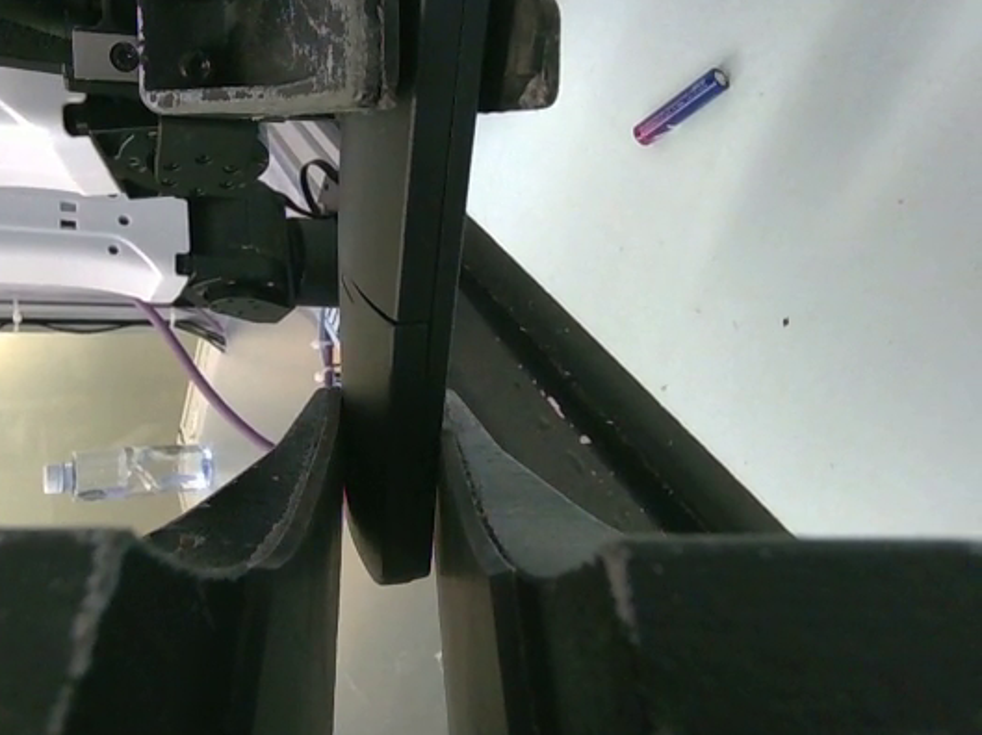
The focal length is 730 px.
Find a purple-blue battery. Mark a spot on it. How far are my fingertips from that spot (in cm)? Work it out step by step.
Where the fingertips would meet: pixel (390, 402), depth ≈ 14.9 cm
Purple-blue battery: pixel (711, 84), depth ≈ 28.8 cm
Forward = object depth - fingertip depth = 28.8 - 14.9 = 13.9 cm
Right of the fingertips ≈ 12.7 cm
Down from the fingertips ≈ -11.1 cm
Total distance = √(forward² + right² + down²) = √(13.9² + 12.7² + (-11.1)²) = 21.9 cm
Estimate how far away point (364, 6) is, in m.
0.083
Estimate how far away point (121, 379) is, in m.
1.476
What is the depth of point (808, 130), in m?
0.261
